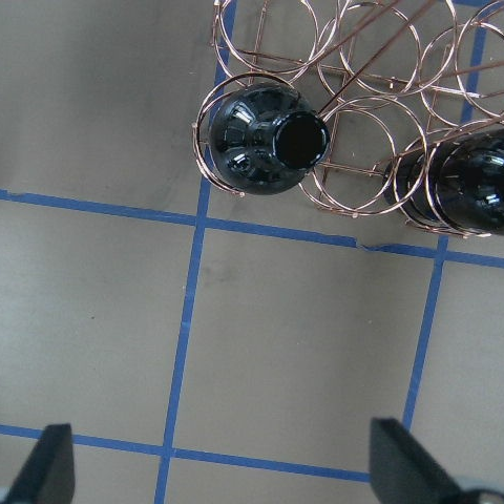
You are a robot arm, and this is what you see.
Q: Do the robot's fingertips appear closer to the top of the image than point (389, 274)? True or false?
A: false
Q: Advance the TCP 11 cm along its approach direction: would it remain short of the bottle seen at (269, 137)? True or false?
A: false
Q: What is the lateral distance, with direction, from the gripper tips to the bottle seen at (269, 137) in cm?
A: right: 2.8
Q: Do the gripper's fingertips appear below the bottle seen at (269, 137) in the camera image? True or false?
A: true
